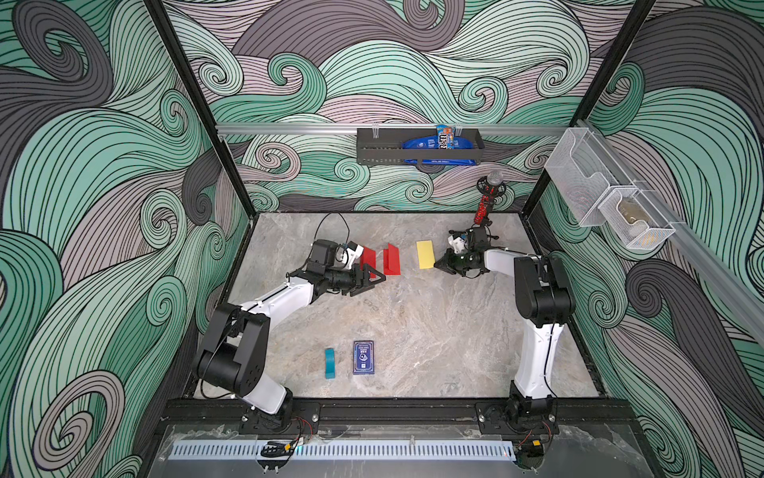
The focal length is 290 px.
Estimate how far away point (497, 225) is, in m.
1.197
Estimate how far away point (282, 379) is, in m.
0.812
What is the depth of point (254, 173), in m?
1.142
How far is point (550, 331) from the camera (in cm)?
58.6
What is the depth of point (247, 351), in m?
0.448
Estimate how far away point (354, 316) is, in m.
0.938
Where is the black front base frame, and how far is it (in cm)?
(213, 414), 76.7 cm
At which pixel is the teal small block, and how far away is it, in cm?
(329, 353), 85.0 cm
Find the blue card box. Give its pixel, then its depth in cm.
(363, 351), 84.7 cm
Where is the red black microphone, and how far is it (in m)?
(492, 185), 0.971 m
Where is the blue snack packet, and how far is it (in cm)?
(445, 138), 91.7 cm
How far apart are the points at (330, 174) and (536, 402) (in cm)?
95.2
